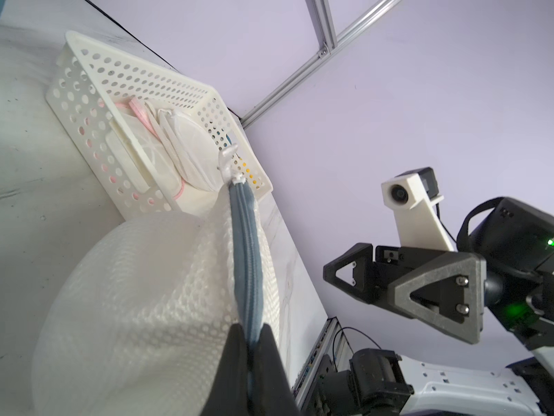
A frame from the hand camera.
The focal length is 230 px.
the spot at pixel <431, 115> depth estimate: 686 millimeters
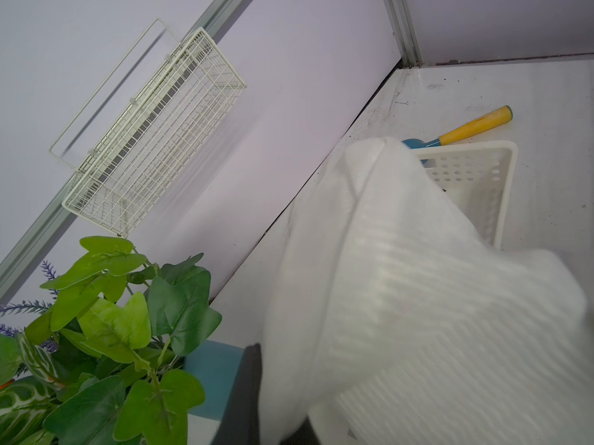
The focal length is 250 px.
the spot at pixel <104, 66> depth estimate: 351 millimeters
